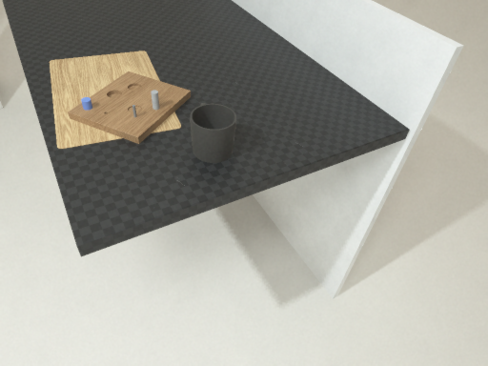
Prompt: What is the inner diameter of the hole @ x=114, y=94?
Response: ~1.2 in

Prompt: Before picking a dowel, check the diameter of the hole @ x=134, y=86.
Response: ~1.2 in

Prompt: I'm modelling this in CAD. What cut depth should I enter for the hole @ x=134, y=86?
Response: ~0.2 in

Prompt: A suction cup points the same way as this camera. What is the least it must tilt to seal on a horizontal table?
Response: ~46 deg

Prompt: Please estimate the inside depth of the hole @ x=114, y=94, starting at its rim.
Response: ~0.4 in

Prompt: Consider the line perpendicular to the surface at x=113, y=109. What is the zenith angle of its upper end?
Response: ~0 deg

